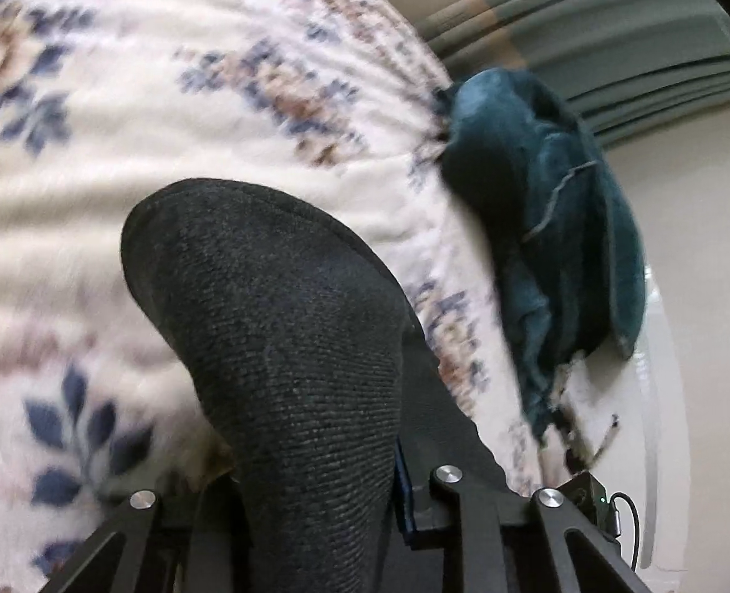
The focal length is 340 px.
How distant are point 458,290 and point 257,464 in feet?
1.423

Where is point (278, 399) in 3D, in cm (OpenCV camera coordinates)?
(-1.8, 2.1, 6.6)

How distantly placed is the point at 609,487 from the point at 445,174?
869 millimetres

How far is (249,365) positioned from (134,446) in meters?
0.107

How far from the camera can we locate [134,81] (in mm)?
160

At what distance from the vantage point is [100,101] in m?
0.138

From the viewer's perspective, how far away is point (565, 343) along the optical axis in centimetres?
63.5

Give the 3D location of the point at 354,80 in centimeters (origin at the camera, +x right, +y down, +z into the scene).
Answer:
(-1.0, -30.5, 41.1)

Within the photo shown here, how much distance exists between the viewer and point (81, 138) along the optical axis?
12.8cm

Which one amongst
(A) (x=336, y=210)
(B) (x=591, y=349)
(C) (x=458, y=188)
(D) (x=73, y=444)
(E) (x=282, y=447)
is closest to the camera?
(E) (x=282, y=447)

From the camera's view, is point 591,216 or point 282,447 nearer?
point 282,447

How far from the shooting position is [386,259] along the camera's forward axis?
13.61 inches

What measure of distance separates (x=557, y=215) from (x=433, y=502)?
642mm

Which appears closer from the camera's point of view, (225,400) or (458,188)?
(225,400)

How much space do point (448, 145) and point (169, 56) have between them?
45.1 cm

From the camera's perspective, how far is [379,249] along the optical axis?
0.338 m

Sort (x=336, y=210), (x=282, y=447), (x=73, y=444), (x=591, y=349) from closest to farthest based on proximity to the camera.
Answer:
(x=282, y=447) → (x=73, y=444) → (x=336, y=210) → (x=591, y=349)

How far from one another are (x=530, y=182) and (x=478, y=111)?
15.5cm

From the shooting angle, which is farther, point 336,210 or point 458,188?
point 458,188

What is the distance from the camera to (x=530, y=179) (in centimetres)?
51.8

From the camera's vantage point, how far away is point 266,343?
7.0 centimetres

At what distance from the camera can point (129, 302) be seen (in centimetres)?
13.9

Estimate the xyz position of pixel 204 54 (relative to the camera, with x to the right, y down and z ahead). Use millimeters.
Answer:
(-135, -215, 218)
